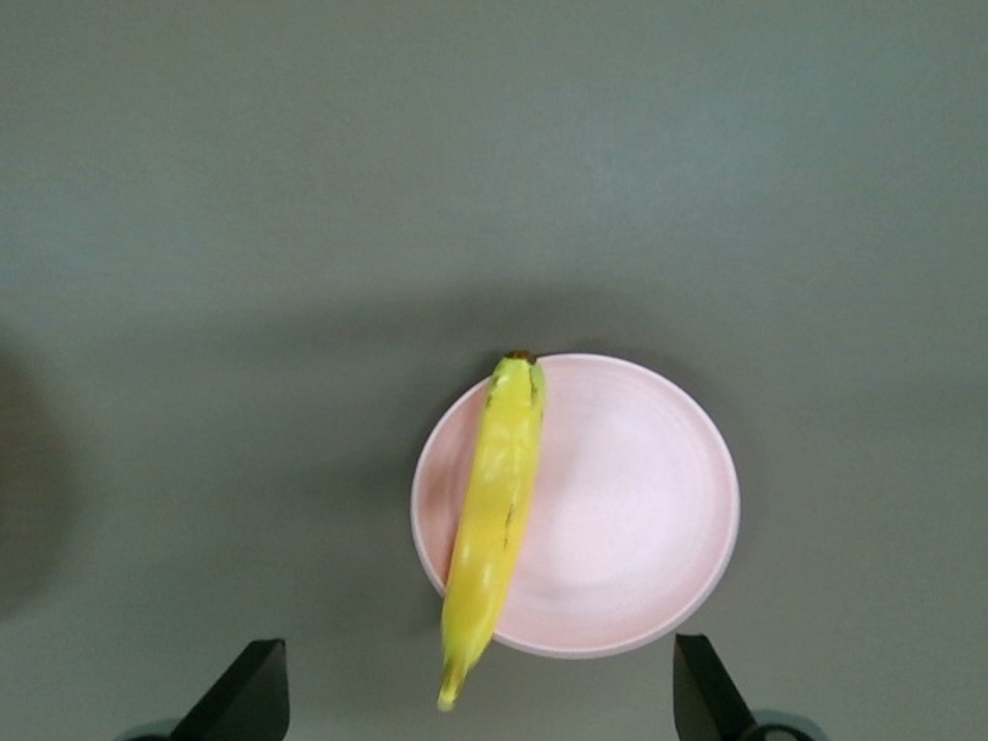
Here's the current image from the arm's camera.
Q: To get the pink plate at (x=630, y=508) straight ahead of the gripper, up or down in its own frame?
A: down
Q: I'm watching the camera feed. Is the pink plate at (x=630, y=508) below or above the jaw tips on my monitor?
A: above
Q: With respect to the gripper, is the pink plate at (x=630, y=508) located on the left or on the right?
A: right
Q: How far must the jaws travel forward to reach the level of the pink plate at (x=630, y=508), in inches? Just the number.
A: 9.8
